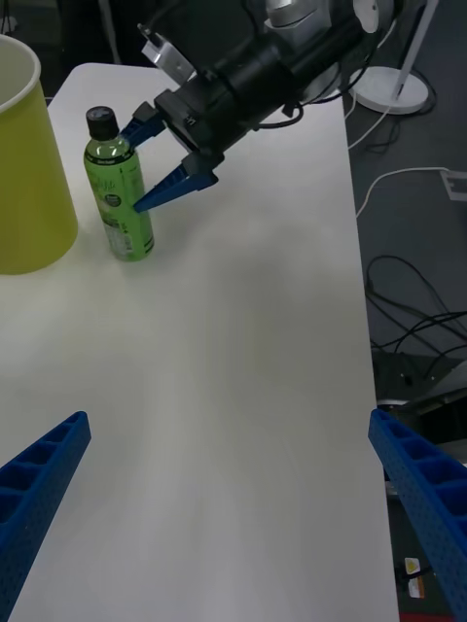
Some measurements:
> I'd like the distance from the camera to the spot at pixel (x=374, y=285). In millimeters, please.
1536 mm
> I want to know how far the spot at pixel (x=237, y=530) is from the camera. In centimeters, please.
36 cm
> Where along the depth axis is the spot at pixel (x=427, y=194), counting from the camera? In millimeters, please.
1823 mm
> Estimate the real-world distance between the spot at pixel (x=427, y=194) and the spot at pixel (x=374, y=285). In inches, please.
26 in
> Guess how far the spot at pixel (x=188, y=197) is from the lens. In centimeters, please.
60 cm
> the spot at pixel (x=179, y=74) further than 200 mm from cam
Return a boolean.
true
